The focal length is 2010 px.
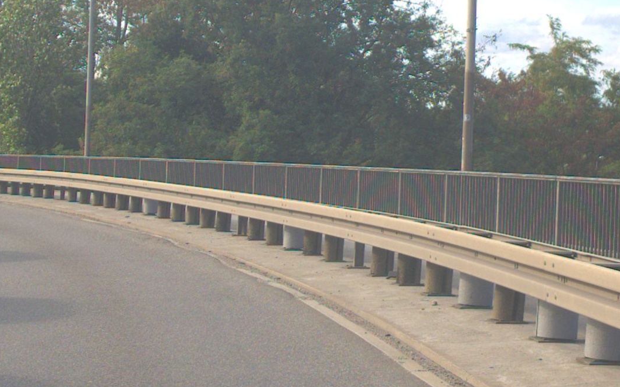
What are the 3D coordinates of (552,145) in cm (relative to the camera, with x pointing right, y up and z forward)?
(763, 150, 6340)

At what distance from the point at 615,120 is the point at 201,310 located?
181 ft

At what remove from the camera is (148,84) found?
210ft

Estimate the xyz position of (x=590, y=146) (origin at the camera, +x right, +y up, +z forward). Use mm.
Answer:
(9159, 1547, 65750)

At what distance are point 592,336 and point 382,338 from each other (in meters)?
1.89

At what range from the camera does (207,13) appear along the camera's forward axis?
56858mm

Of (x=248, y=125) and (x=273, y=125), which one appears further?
(x=248, y=125)

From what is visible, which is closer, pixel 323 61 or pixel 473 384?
pixel 473 384

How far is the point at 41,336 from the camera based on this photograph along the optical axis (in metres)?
15.1

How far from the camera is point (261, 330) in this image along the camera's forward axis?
15587mm

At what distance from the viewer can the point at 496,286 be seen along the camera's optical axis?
16146 millimetres

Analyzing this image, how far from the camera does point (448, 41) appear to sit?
58009 mm

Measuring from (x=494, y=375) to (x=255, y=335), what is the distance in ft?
11.6

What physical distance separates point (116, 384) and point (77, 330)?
351cm

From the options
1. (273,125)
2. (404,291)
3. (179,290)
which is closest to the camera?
(404,291)

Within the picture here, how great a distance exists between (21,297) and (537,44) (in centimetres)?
5499

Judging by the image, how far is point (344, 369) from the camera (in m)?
13.1

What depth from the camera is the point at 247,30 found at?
56548 mm

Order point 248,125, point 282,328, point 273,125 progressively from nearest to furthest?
point 282,328 < point 273,125 < point 248,125

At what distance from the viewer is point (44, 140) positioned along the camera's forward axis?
64.4m

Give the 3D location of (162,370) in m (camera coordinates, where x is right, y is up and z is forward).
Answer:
(-0.95, -1.14, 12.93)

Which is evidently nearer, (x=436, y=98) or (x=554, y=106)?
(x=436, y=98)

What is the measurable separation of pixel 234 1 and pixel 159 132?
174 inches
